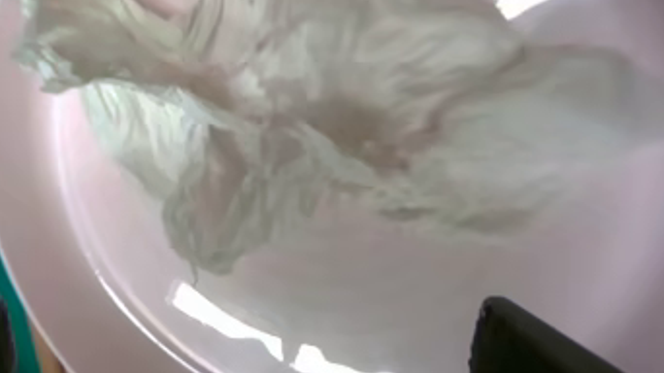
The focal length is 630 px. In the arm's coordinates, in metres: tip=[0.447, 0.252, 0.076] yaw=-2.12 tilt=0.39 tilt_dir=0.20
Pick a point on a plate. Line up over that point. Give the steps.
Plate: at (303, 352)
Spot straight below the gripper: (318, 189)
Offset right in the picture ≈ -0.003 m
Offset up in the picture ≈ -0.047 m
Picture right, in the arm's axes = (cos(yaw), sin(yaw)) = (cos(-2.12), sin(-2.12)) = (-0.522, -0.853)
Picture up, in the arm's axes = (-sin(yaw), cos(yaw)) = (0.853, -0.522)
Move = offset right · picture right + offset up · picture up = -0.003 · (-0.522, -0.853) + (-0.047) · (0.853, -0.522) = (-0.039, 0.027) m
Target = tip + move = (0.447, 0.252) + (-0.039, 0.027) = (0.408, 0.279) m
Length of the move = √((-0.039)² + 0.027²) = 0.047 m
Lined up before the move (within 0.02 m)? 0.047 ≥ 0.02, so no
